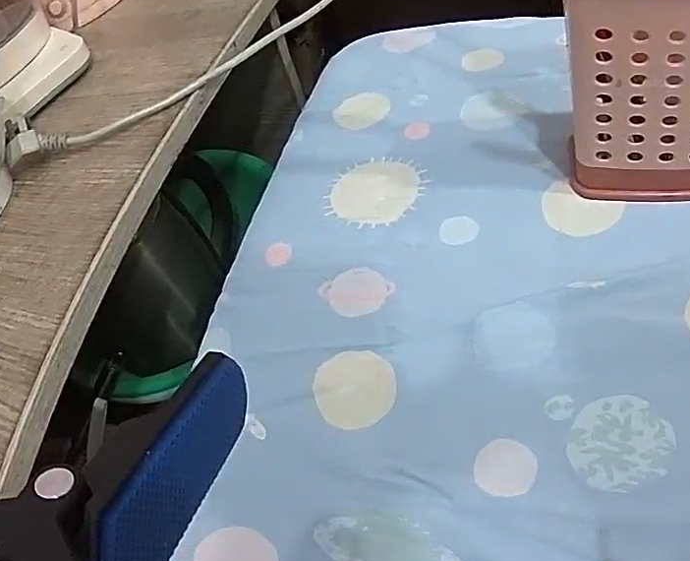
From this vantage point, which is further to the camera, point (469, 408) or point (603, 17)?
point (469, 408)

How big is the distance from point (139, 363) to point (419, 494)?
38.6 centimetres

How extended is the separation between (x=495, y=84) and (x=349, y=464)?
304 millimetres

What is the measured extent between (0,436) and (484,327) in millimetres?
271

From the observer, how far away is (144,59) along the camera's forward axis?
0.475 m

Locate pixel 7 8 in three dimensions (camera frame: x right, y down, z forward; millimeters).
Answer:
(-361, -246, 503)

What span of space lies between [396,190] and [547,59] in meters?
0.176

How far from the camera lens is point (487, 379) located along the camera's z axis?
0.301 meters

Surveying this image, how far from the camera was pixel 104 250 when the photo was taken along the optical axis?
1.120 ft

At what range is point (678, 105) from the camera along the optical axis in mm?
276

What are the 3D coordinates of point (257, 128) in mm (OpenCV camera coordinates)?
(-113, -183, 729)

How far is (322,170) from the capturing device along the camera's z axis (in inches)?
16.98

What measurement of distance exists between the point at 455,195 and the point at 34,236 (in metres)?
0.284

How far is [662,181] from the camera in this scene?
1.056 ft

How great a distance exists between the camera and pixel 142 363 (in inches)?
22.85

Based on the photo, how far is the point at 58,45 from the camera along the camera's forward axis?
1.595 ft

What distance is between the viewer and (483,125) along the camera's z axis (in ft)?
1.359

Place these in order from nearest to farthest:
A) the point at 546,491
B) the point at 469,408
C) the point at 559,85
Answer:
the point at 546,491 → the point at 469,408 → the point at 559,85

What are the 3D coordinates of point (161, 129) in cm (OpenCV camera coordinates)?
(-13.0, -9.8, 39.7)

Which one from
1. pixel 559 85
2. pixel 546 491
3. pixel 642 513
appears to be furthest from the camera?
pixel 559 85

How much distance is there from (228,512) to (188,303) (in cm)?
35.1

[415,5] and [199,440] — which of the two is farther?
[415,5]

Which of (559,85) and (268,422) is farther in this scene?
(559,85)
